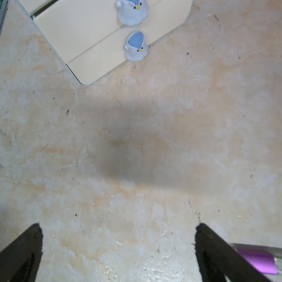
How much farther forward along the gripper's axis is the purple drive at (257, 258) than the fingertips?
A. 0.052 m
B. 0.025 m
B
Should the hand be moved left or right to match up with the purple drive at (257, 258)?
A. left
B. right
B
